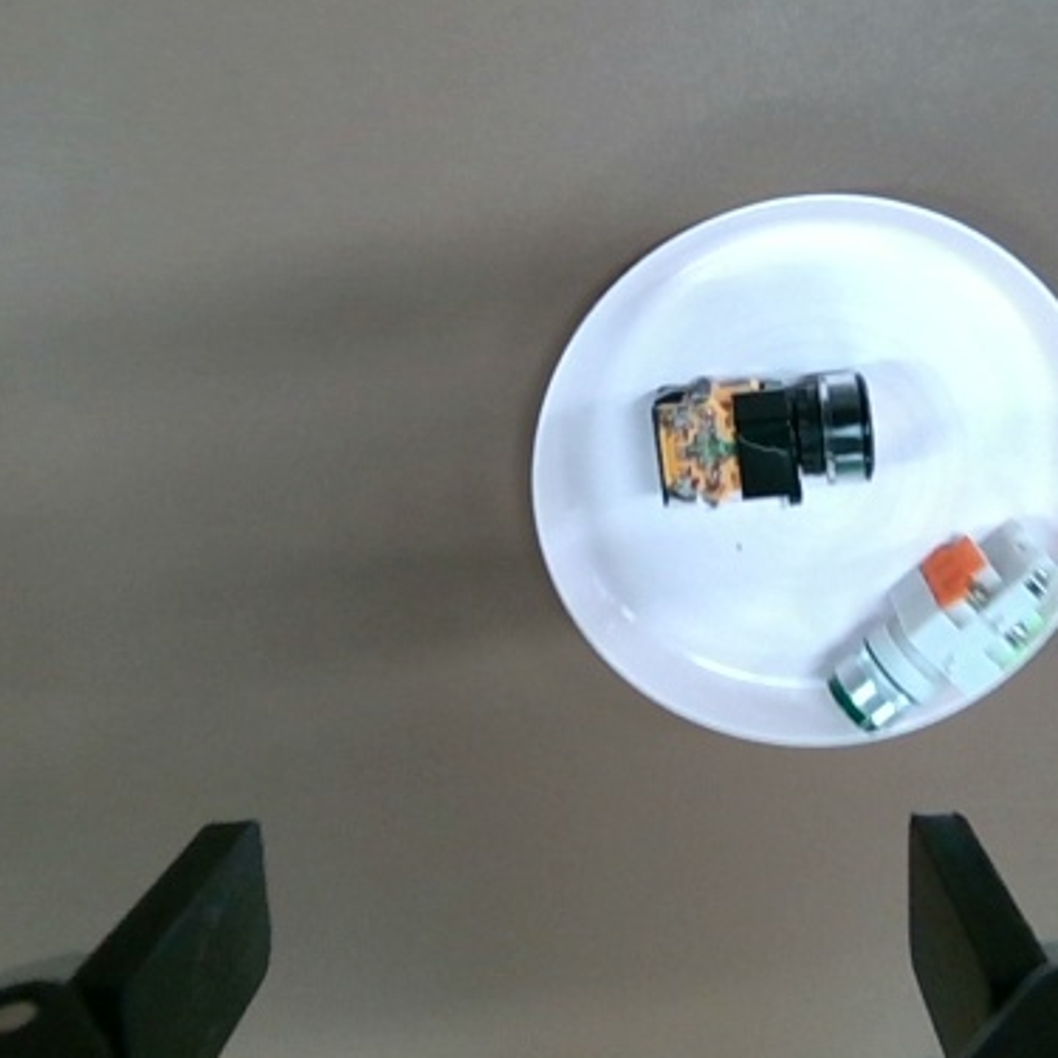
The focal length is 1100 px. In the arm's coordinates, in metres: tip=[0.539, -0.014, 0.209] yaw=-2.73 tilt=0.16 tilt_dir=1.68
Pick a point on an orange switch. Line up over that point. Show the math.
Orange switch: pixel (754, 438)
Spot straight below the gripper: (648, 454)
Gap right in the picture ~ 0.033 m
Gap up in the picture ~ 0.014 m
Picture right, in the arm's axes = (cos(yaw), sin(yaw)) = (cos(-2.73), sin(-2.73)) = (-0.916, -0.400)
Picture up, in the arm's axes = (-sin(yaw), cos(yaw)) = (0.400, -0.916)
Move = gap right * picture right + gap up * picture up = 0.033 * (-0.916, -0.400) + 0.014 * (0.400, -0.916) = (-0.025, -0.026) m
Goal = tip + move = (0.539, -0.014) + (-0.025, -0.026) = (0.514, -0.040) m
Distance to move = sqrt((-0.025)**2 + (-0.026)**2) = 0.036 m
Already lined up (within 0.02 m)? 0.036 >= 0.02, so no
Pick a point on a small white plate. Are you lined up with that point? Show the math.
Small white plate: pixel (932, 323)
Spot straight below the gripper: (648, 454)
Gap right in the picture ~ 0.091 m
Gap up in the picture ~ 0.044 m
Picture right, in the arm's axes = (cos(yaw), sin(yaw)) = (cos(-2.73), sin(-2.73)) = (-0.916, -0.400)
Picture up, in the arm's axes = (-sin(yaw), cos(yaw)) = (0.400, -0.916)
Move = gap right * picture right + gap up * picture up = 0.091 * (-0.916, -0.400) + 0.044 * (0.400, -0.916) = (-0.066, -0.077) m
Goal = tip + move = (0.539, -0.014) + (-0.066, -0.077) = (0.473, -0.091) m
Distance to move = sqrt((-0.066)**2 + (-0.077)**2) = 0.101 m
Lined up (within 0.02 m)? 0.101 >= 0.02, so no
